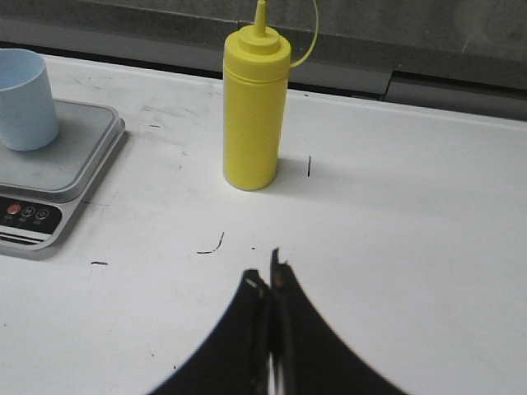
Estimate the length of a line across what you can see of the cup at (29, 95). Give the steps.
Actual size ≈ 10.1 cm
Endpoints: (29, 50), (29, 151)
Size in the image = 151 − 50 = 101 px
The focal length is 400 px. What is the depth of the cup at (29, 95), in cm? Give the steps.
Depth = focal length × actual size ÷ size in the image = 400 × 10.1 ÷ 101 = 40.0 cm
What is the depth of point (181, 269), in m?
0.39
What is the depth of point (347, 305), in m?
0.37
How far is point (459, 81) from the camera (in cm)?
57.2
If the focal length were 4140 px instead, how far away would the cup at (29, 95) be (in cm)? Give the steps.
Depth = focal length × actual size ÷ size in the image = 4140 × 10.1 ÷ 101 = 414.0 cm
